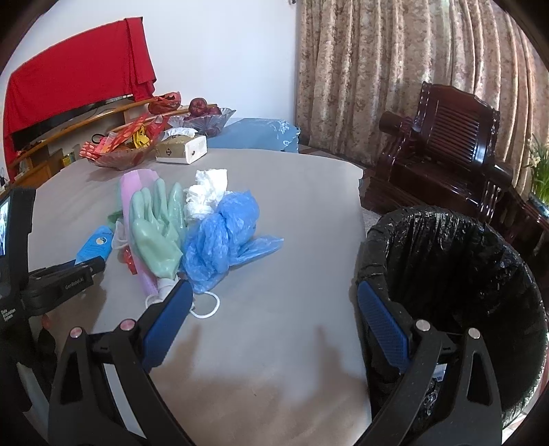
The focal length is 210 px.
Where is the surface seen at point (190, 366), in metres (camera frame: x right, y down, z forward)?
(-0.066, 0.110, 0.126)

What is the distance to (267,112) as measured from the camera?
7.026 feet

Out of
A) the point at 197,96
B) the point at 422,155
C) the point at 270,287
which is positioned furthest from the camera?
the point at 197,96

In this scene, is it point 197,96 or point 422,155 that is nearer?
point 422,155

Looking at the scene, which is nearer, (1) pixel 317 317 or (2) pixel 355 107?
(1) pixel 317 317

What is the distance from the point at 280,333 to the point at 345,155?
216.8 cm

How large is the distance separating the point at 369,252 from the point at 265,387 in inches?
6.08

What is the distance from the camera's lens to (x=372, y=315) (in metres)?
0.09

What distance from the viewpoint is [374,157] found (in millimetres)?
1789

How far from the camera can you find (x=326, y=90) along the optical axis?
182.0 centimetres

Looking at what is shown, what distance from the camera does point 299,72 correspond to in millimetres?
1989

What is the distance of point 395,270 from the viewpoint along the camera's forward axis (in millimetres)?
281

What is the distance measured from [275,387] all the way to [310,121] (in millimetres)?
2511

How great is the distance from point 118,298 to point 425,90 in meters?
1.90

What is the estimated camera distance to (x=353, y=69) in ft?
5.01

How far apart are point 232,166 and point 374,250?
350 millimetres

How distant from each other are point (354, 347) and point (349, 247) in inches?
4.92

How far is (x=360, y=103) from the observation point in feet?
5.39

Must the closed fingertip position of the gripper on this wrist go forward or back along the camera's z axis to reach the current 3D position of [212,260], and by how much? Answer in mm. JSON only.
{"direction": "forward", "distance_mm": 46}

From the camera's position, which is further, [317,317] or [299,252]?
[299,252]

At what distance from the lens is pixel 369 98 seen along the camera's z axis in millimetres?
1556

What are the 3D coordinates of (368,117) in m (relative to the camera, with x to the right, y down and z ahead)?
(0.867, -1.010, 1.653)

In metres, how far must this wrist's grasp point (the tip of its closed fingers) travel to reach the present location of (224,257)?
0.07

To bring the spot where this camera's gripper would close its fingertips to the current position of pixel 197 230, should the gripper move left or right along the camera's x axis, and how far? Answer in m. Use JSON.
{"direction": "left", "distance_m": 0.073}

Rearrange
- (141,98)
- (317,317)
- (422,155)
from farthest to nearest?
1. (422,155)
2. (141,98)
3. (317,317)

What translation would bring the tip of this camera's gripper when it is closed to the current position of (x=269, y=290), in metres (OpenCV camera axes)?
(-0.007, 0.025, 0.063)

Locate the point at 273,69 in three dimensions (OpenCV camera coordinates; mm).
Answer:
(-22, -1727, 1877)
